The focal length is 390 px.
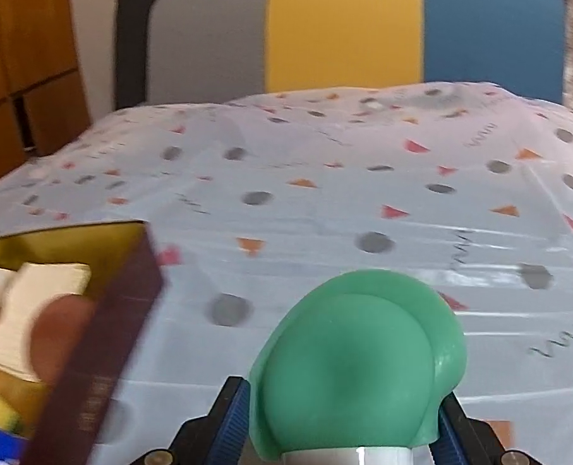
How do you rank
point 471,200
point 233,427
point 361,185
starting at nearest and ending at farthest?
point 233,427, point 471,200, point 361,185

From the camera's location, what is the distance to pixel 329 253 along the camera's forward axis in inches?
12.60

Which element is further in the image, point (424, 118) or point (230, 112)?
point (230, 112)

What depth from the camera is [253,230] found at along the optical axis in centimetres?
35.8

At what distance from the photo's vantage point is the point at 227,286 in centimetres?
29.4

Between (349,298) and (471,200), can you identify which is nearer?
(349,298)

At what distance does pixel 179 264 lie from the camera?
32.3 centimetres

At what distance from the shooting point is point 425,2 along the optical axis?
2.575 ft

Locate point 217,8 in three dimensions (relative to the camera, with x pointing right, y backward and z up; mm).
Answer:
(-205, -933, 620)

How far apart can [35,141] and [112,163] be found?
0.87 meters

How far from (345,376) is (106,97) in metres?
1.66

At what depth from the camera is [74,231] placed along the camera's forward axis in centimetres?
29.9

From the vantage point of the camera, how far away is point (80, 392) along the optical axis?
0.566 feet

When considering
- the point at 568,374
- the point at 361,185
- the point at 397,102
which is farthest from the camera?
the point at 397,102

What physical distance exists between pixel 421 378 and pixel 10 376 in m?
0.28

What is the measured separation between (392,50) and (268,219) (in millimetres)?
693

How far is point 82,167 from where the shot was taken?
597 millimetres

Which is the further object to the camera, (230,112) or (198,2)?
(198,2)

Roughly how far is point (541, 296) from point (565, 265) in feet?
0.19

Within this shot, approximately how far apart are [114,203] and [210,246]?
0.543 feet

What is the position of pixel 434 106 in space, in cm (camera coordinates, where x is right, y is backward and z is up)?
(26.4, -65.4, 23.9)

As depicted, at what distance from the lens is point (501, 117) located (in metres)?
0.51

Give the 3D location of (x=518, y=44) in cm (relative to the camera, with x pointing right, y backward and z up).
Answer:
(54.4, -75.0, 48.8)
